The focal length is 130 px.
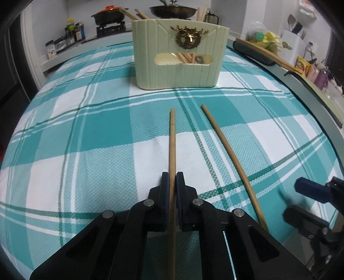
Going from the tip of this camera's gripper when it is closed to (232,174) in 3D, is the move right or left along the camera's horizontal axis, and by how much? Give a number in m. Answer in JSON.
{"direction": "right", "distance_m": 0.065}

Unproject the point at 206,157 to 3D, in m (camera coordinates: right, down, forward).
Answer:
(0.038, 0.016, 0.139)

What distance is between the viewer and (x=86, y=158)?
0.434 feet

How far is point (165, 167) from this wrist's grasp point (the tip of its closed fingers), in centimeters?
1.1

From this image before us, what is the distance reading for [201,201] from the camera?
7.9 centimetres

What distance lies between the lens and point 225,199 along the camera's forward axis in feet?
0.367

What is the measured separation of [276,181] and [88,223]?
21.4 cm

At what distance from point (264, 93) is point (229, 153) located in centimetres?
23.0

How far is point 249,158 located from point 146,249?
148 mm

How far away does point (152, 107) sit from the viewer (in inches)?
7.27

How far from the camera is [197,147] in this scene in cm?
14.7

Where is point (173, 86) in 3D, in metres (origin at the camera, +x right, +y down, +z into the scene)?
(0.005, -0.097, 0.216)

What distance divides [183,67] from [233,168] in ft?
0.547

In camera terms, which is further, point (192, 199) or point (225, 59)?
point (225, 59)

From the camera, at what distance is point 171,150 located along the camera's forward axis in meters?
0.141

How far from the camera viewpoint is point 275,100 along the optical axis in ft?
0.774

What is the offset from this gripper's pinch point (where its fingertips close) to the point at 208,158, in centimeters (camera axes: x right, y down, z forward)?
(4.1, -1.8, 0.9)

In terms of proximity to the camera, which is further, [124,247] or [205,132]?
[205,132]

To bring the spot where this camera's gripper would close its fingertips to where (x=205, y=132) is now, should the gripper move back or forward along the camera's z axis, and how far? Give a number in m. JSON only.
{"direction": "forward", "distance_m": 0.031}

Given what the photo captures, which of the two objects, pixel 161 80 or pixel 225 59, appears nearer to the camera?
pixel 161 80

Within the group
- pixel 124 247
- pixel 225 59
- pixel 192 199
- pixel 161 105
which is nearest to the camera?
pixel 124 247

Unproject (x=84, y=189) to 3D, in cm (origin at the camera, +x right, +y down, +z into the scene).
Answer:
(-8.9, 4.9, 11.0)

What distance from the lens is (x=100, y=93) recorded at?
208mm

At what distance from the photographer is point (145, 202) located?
0.078m

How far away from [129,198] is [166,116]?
0.364ft

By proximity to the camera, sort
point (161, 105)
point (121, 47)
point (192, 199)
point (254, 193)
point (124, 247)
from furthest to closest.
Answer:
point (121, 47), point (161, 105), point (254, 193), point (192, 199), point (124, 247)

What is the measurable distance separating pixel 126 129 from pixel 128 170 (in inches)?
2.19
